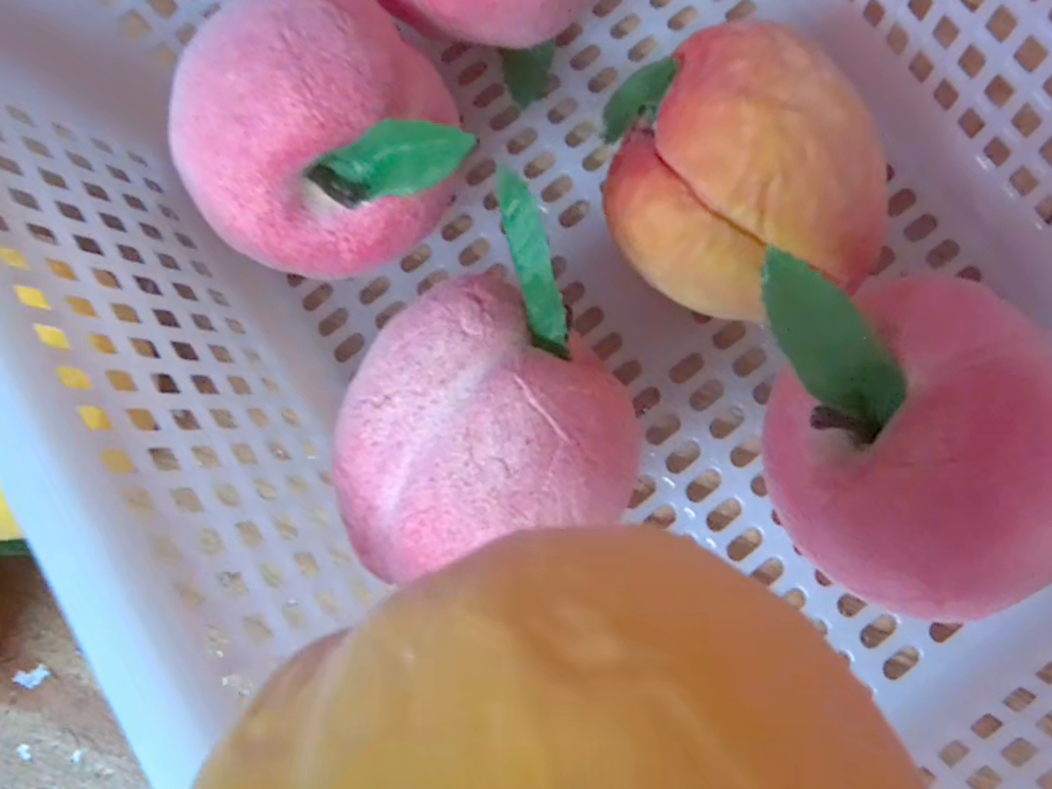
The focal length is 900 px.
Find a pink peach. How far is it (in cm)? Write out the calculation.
Pixel: (949, 515)
Edge pixels: (828, 573), (1049, 340)
Span in the image = √((1049 − 828)² + (573 − 340)²) = 321 px
Actual span ≈ 6.6 cm
Depth = focal length × actual span / span in the image = 900 × 6.6 / 321 = 18.5 cm
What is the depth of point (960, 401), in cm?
18.4
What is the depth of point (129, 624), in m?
0.167
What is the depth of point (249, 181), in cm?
22.2
